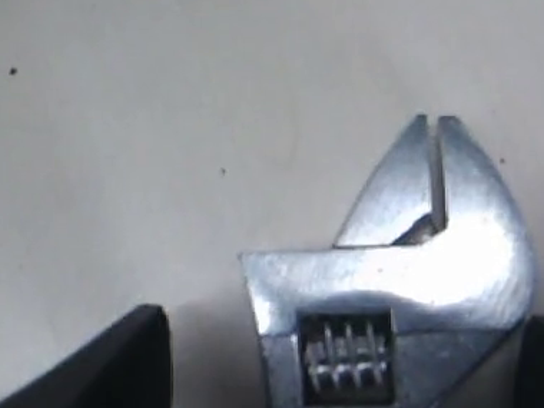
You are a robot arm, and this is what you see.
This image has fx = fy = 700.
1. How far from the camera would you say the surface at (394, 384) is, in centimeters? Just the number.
11.7
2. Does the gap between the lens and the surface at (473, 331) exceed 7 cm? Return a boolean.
true
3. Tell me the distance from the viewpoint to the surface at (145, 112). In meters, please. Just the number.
0.137
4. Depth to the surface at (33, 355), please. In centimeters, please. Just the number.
13.3
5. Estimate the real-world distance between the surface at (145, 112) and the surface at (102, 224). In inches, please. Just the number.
0.9
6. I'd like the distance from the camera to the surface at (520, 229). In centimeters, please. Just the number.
12.0
